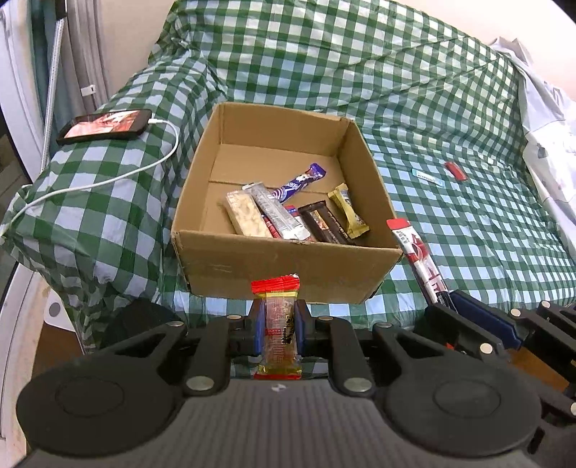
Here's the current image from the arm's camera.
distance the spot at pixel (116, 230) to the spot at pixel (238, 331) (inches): 10
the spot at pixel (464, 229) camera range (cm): 53
